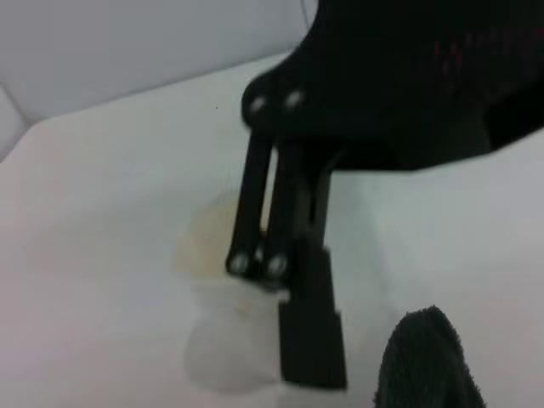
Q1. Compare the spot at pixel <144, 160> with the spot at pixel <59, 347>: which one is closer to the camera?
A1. The spot at pixel <59, 347> sits closer.

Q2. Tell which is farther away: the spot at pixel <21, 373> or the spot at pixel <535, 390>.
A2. The spot at pixel <21, 373> is the farther one.

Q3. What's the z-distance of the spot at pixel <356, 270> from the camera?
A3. About 31.4 centimeters.

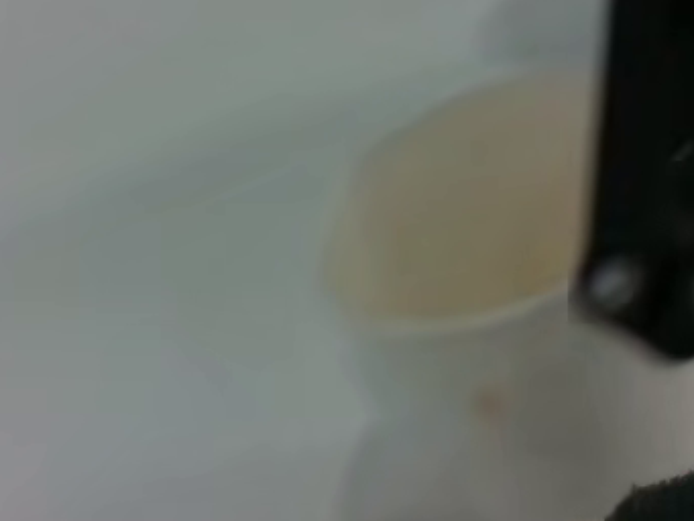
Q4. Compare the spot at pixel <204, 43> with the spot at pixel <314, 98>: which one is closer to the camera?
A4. The spot at pixel <314, 98> sits closer.

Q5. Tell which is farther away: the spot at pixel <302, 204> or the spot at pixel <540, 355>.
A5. The spot at pixel <302, 204> is the farther one.

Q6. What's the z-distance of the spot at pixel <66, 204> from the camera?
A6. About 47.0 centimeters.

